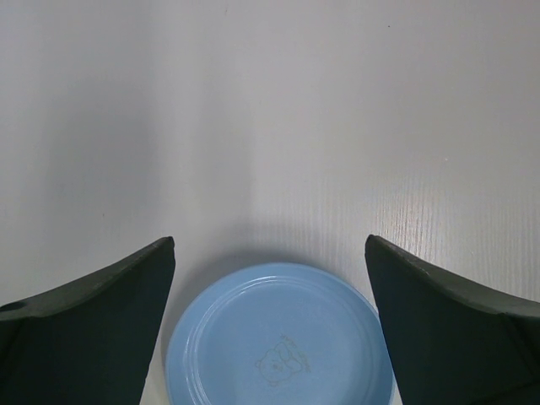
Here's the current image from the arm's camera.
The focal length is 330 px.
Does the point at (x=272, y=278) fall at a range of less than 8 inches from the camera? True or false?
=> False.
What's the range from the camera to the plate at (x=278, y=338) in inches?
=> 12.1 inches.
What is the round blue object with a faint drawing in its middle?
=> A plate or a lid
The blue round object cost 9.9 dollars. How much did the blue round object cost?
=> 9.9 dollars
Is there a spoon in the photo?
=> No
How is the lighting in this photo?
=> The lighting is soft and rather dim, with faint shadows on the pale surface.
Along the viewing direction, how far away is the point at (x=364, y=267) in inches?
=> 11.9 inches.
